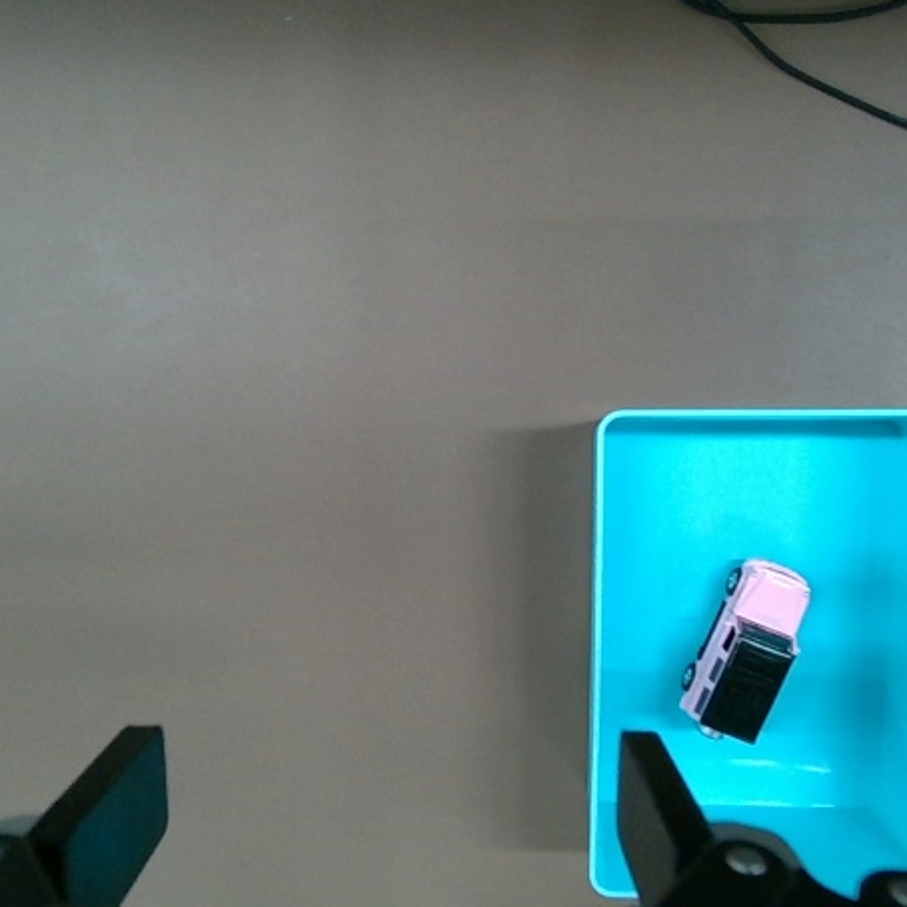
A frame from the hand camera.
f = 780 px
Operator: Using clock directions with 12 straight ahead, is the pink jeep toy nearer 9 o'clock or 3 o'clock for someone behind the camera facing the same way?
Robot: 3 o'clock
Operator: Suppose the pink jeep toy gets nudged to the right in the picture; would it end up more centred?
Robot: no
